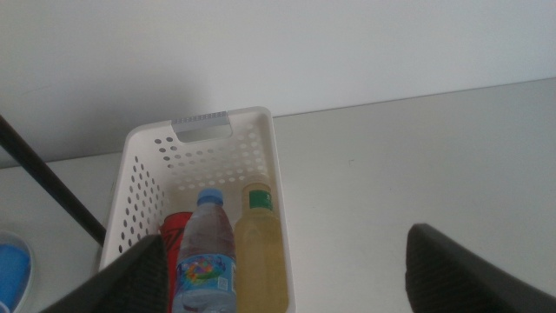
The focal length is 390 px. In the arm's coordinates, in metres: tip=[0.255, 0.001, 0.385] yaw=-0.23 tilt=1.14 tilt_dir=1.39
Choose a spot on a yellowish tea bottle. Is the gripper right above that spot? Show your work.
Yellowish tea bottle: pixel (259, 256)
Spot straight below the gripper: below the image
Error right in the image: about -0.063 m
Error up in the image: about 0.154 m
Image right, in the arm's axes = (cos(yaw), sin(yaw)) = (cos(-0.23), sin(-0.23)) = (0.974, -0.228)
Image up, in the arm's axes = (-sin(yaw), cos(yaw)) = (0.228, 0.974)
Move = error right * image right + error up * image up = -0.063 * (0.974, -0.228) + 0.154 * (0.228, 0.974) = (-0.026, 0.164) m
Target = tip + move = (0.255, 0.001) + (-0.026, 0.164) = (0.229, 0.165) m
Length of the move = sqrt((-0.026)^2 + 0.164^2) = 0.166 m
Lined up (within 0.02 m)? 0.166 >= 0.02, so no
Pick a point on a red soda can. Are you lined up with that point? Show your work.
Red soda can: pixel (175, 235)
Spot straight below the gripper: below the image
Error right in the image: about -0.169 m
Error up in the image: about 0.202 m
Image right, in the arm's axes = (cos(yaw), sin(yaw)) = (cos(-0.23), sin(-0.23)) = (0.974, -0.228)
Image up, in the arm's axes = (-sin(yaw), cos(yaw)) = (0.228, 0.974)
Move = error right * image right + error up * image up = -0.169 * (0.974, -0.228) + 0.202 * (0.228, 0.974) = (-0.119, 0.235) m
Target = tip + move = (0.255, 0.001) + (-0.119, 0.235) = (0.136, 0.236) m
Length of the move = sqrt((-0.119)^2 + 0.235^2) = 0.263 m
Lined up (within 0.02 m)? 0.263 >= 0.02, so no
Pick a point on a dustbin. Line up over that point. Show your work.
Dustbin: pixel (261, 130)
Spot straight below the gripper: below the image
Error right in the image: about -0.054 m
Error up in the image: about 0.310 m
Image right, in the arm's axes = (cos(yaw), sin(yaw)) = (cos(-0.23), sin(-0.23)) = (0.974, -0.228)
Image up, in the arm's axes = (-sin(yaw), cos(yaw)) = (0.228, 0.974)
Move = error right * image right + error up * image up = -0.054 * (0.974, -0.228) + 0.310 * (0.228, 0.974) = (0.018, 0.314) m
Target = tip + move = (0.255, 0.001) + (0.018, 0.314) = (0.273, 0.315) m
Length of the move = sqrt(0.018^2 + 0.314^2) = 0.315 m
Lined up before moving (within 0.02 m)? 0.315 >= 0.02, so no
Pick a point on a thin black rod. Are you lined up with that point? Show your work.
Thin black rod: pixel (52, 191)
Spot straight below the gripper: below the image
Error right in the image: about -0.287 m
Error up in the image: about 0.221 m
Image right, in the arm's axes = (cos(yaw), sin(yaw)) = (cos(-0.23), sin(-0.23)) = (0.974, -0.228)
Image up, in the arm's axes = (-sin(yaw), cos(yaw)) = (0.228, 0.974)
Move = error right * image right + error up * image up = -0.287 * (0.974, -0.228) + 0.221 * (0.228, 0.974) = (-0.229, 0.281) m
Target = tip + move = (0.255, 0.001) + (-0.229, 0.281) = (0.026, 0.282) m
Length of the move = sqrt((-0.229)^2 + 0.281^2) = 0.362 m
Lined up (within 0.02 m)? 0.362 >= 0.02, so no
